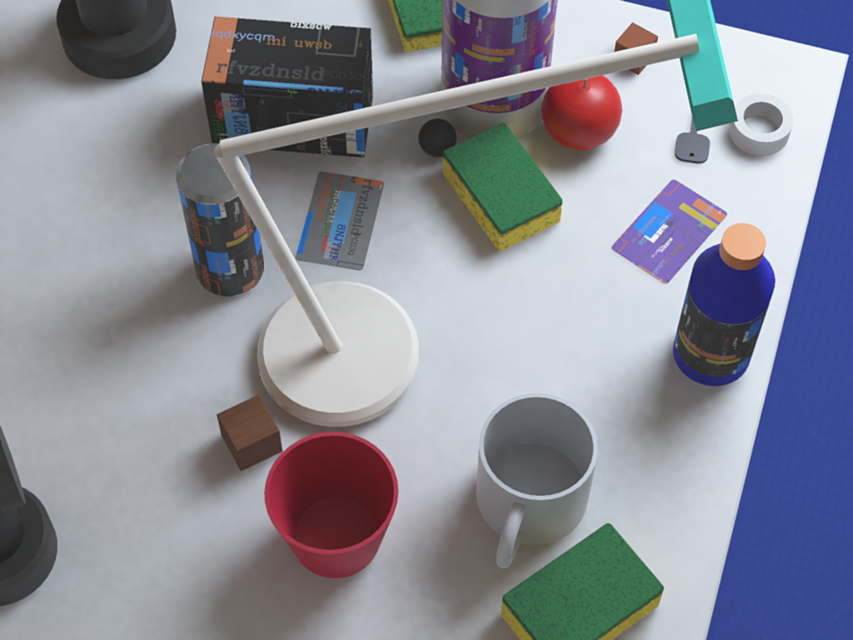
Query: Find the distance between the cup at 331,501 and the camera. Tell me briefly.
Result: Close to 4.1 feet.
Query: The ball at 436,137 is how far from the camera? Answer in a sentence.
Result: It's roughly 4.5 feet from the lens.
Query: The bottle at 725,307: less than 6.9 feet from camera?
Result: yes
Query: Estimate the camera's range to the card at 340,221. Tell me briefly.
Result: Estimated at 4.5 feet.
